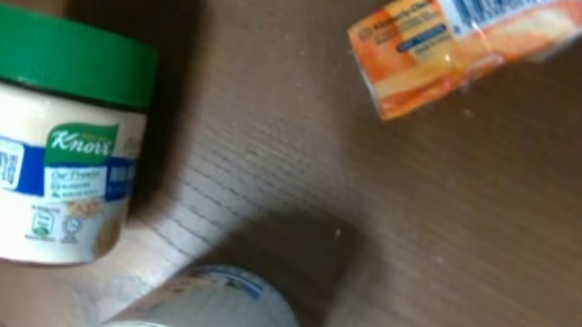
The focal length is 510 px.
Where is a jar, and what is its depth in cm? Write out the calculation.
Position in the image: (52, 99)
Edge pixels: (18, 259), (68, 22)
Apparent size = √((68 − 18)² + (259 − 22)²) = 242 px
Physical size ≈ 8.0 cm
Depth = focal length × physical size / apparent size = 510 × 8.0 / 242 = 16.9 cm
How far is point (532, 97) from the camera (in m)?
0.189
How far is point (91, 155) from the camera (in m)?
0.173
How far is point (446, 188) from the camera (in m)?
0.199
